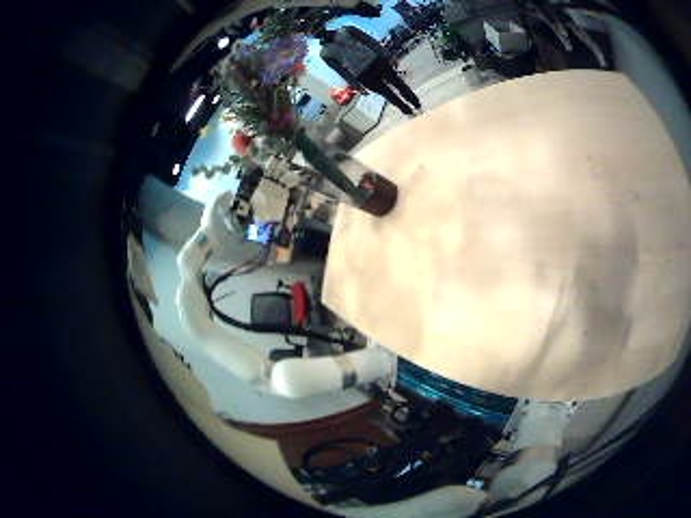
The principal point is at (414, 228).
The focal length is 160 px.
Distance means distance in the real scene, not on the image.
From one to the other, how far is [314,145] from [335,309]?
21.96 inches

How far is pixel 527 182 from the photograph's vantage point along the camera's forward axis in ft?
0.845

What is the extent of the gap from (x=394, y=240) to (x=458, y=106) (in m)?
0.453

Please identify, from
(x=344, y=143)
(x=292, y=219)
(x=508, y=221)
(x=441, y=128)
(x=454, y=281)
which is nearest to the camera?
(x=508, y=221)

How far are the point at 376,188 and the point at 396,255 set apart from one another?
182mm

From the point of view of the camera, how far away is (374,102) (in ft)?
7.705

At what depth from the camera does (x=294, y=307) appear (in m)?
1.492

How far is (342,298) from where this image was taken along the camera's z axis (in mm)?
528

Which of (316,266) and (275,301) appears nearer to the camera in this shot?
(275,301)

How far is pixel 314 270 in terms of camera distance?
7.438ft

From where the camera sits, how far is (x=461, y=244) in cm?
31.5

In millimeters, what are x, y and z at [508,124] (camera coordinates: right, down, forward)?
(220, -244, 305)

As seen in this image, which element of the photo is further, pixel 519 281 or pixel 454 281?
pixel 454 281

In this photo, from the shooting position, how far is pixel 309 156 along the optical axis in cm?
29.1

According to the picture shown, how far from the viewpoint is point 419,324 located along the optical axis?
1.049 feet

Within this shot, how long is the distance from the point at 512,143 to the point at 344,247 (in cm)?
62.8

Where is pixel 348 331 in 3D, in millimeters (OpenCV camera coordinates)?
(-737, 1152, 1535)

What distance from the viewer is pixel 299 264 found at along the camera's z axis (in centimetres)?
214.5

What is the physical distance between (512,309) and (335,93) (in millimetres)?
3469

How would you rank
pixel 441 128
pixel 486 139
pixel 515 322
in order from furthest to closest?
pixel 441 128, pixel 486 139, pixel 515 322

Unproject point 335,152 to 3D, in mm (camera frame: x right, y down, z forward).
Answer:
(-181, -174, 327)

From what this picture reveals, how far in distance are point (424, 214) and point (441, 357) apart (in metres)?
0.319

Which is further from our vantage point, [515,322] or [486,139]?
[486,139]
